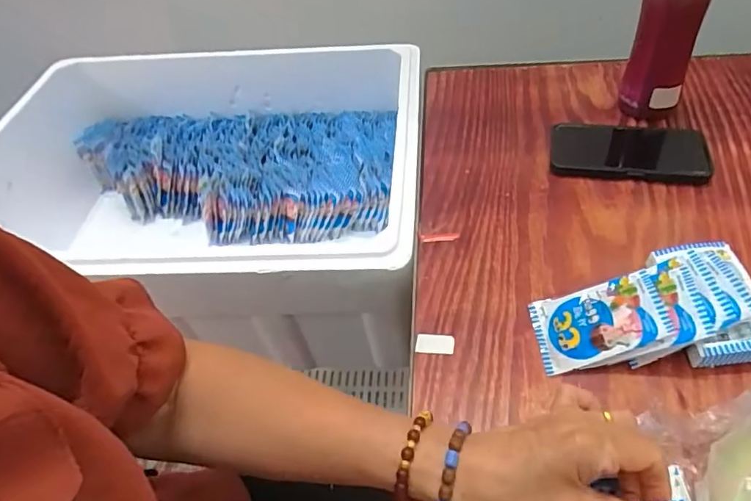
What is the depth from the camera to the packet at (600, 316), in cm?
42.6
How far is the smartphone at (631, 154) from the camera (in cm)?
58.0
